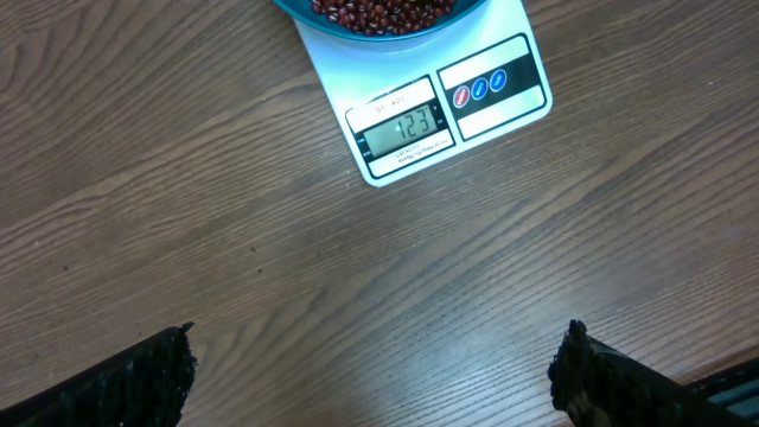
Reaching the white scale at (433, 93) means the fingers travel 3.9 cm right, 2.8 cm up and 22.2 cm forward.
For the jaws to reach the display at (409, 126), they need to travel 2.2 cm right, 0.5 cm up and 21.7 cm forward.
